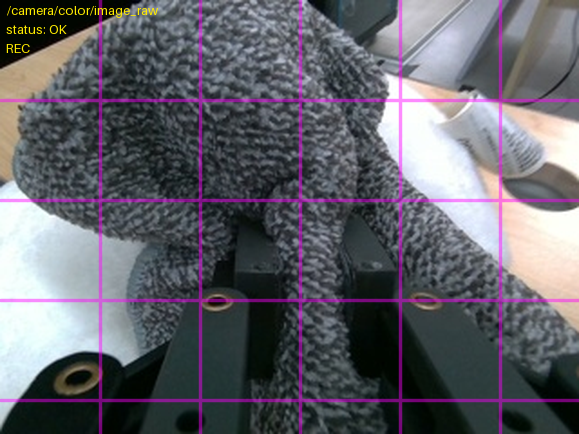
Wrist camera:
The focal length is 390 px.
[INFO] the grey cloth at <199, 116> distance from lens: 77 millimeters.
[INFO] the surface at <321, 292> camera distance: 77 millimeters.
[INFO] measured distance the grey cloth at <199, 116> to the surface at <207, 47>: 13 millimeters.
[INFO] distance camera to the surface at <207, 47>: 75 millimeters.
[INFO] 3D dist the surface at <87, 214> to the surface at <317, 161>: 51 millimeters.
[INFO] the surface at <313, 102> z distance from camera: 79 millimeters.
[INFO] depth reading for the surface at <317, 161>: 82 millimeters.
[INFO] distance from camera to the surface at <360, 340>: 78 millimeters.
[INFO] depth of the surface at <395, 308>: 71 millimeters.
